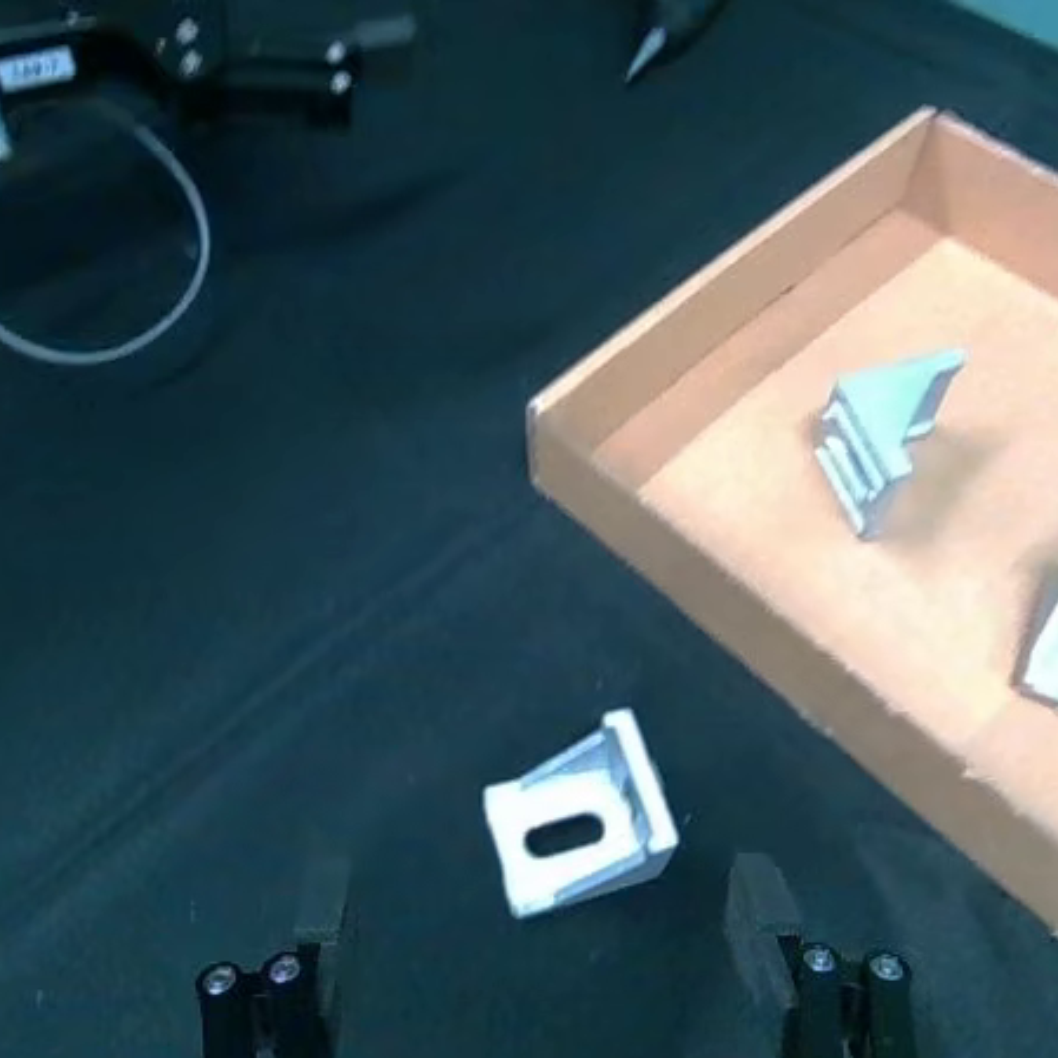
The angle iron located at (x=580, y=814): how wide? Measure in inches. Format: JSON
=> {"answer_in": 1.4}
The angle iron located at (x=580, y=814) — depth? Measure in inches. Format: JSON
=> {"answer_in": 9.9}
